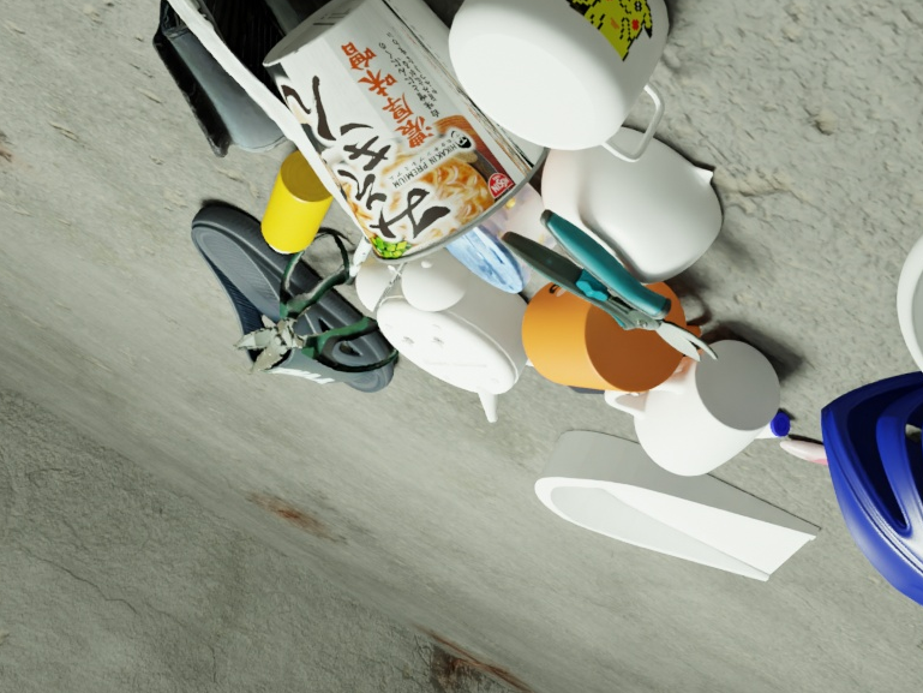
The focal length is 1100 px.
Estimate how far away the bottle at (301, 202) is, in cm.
86.3
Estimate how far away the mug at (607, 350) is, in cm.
75.8
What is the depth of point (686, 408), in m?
0.745
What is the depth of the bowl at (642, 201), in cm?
66.2
